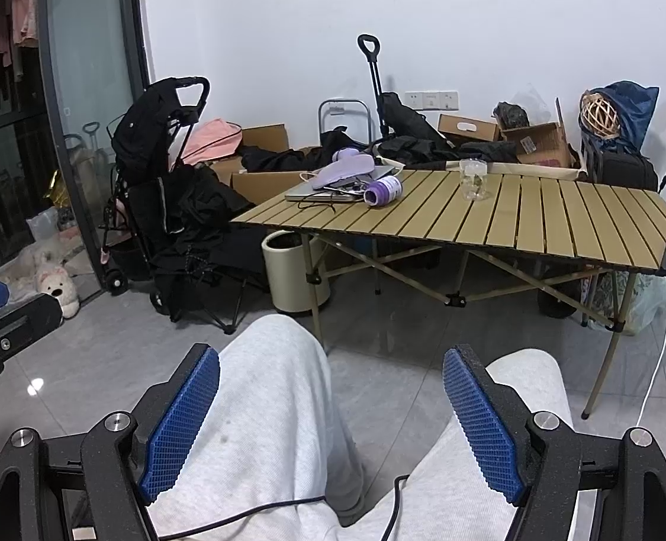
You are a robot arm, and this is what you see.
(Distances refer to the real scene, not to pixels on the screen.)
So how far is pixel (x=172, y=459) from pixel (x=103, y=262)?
Around 2.035 m

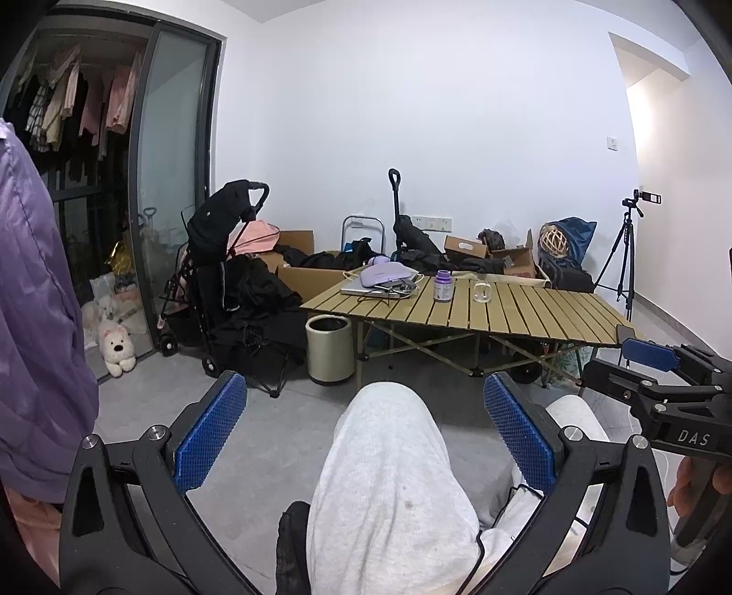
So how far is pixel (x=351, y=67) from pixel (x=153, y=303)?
Around 2.103 m

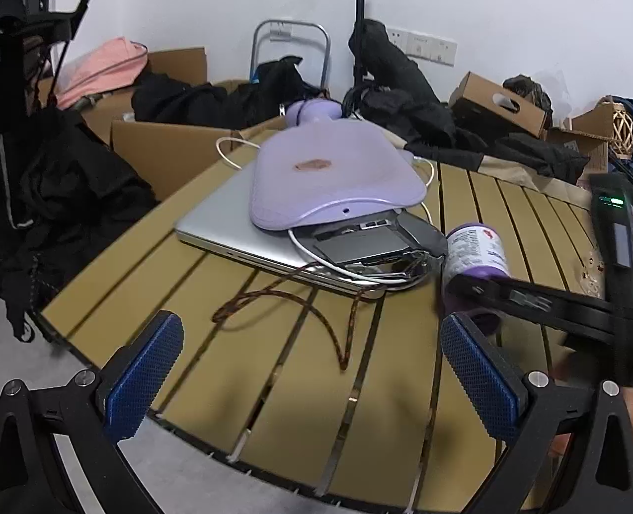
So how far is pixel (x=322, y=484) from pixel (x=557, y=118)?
Around 1.092 m

